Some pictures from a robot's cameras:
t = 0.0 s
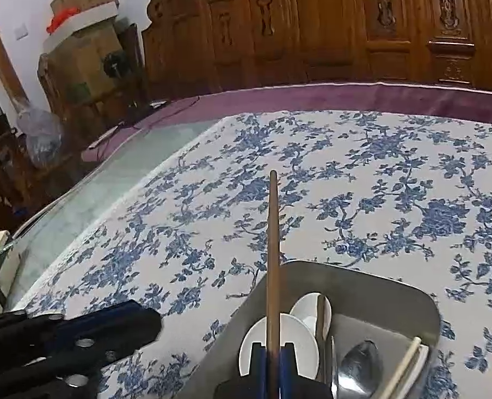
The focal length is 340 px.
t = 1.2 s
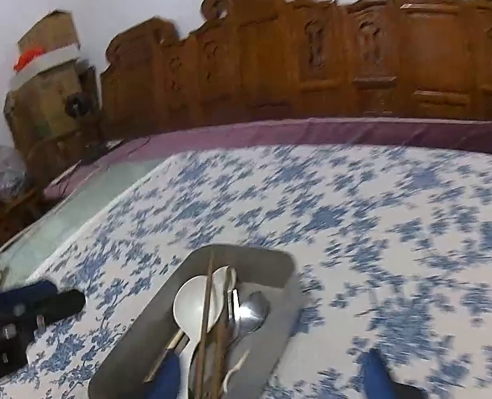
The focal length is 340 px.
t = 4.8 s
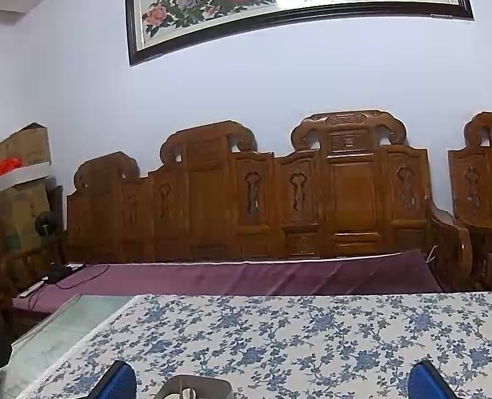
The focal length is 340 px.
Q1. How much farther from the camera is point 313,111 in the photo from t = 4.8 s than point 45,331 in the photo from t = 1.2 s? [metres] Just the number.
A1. 1.132

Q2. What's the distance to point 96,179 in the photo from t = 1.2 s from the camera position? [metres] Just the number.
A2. 0.898

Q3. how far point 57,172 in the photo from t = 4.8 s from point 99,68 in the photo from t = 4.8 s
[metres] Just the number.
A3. 0.779

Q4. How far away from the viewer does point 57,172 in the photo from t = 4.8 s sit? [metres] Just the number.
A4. 2.110

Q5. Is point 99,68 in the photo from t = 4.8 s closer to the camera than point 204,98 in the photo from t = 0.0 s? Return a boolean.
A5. false

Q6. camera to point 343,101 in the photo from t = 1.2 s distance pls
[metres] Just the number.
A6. 1.226

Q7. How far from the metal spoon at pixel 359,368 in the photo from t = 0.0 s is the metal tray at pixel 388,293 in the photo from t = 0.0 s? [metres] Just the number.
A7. 0.051

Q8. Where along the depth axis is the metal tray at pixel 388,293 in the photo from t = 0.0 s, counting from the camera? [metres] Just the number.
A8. 0.191

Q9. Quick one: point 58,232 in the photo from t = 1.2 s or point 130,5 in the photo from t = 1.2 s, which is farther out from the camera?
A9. point 130,5 in the photo from t = 1.2 s

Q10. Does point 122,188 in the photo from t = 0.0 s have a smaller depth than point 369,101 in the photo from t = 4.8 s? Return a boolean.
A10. true

